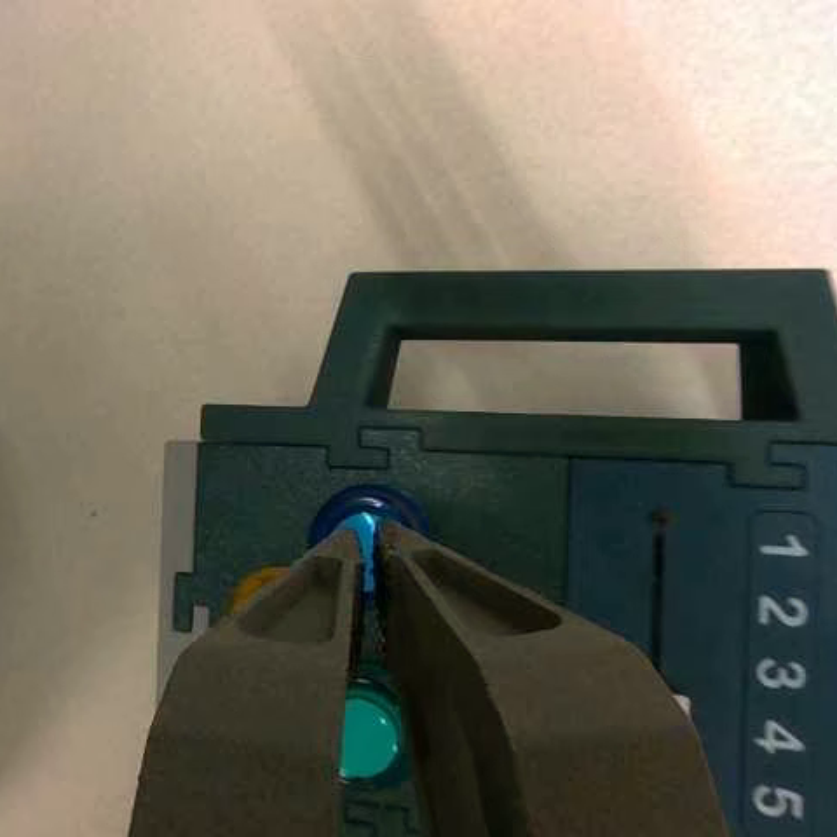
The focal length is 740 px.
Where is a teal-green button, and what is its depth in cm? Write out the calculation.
Pixel: (370, 715)
Endpoints: (368, 778), (374, 691)
Size in the image = sqrt((374 - 368)^2 + (778 - 691)^2) = 87 px
Physical size: about 2.2 cm
Depth = focal length * physical size / size in the image = 740 * 2.2 / 87 = 18.7 cm
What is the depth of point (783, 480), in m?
0.176
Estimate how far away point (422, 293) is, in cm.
19.6
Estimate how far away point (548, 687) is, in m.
0.075
